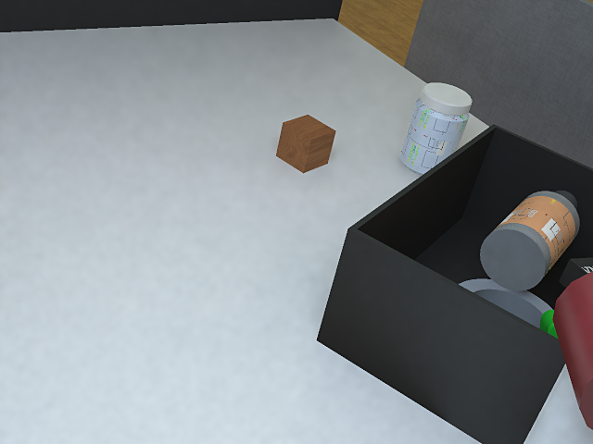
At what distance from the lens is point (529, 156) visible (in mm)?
842

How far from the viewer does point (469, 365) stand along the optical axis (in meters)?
0.616

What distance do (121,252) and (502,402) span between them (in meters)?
0.362

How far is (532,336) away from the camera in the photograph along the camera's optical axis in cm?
57.5

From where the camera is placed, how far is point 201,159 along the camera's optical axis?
0.914 meters

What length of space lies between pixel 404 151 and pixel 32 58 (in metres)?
0.491

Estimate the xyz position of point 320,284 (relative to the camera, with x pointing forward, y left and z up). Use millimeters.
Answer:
(766, -22, -59)

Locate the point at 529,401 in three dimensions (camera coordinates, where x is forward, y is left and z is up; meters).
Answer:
(0.597, -0.172, -0.133)

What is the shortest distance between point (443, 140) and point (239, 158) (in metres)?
0.241

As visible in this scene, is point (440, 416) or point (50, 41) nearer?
point (440, 416)

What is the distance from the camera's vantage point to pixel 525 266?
71.0 centimetres

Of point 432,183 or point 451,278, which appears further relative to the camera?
point 451,278

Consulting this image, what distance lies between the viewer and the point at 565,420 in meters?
0.458

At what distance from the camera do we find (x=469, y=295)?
593mm

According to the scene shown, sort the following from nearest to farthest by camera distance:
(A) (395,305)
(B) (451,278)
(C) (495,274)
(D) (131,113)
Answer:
1. (A) (395,305)
2. (C) (495,274)
3. (B) (451,278)
4. (D) (131,113)

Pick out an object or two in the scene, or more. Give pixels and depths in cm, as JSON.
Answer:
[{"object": "block", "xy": [305, 143], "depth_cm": 91.7}, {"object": "bottle", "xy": [530, 240], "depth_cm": 69.8}]

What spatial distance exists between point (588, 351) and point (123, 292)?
0.412 metres

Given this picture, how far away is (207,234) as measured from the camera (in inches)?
31.39
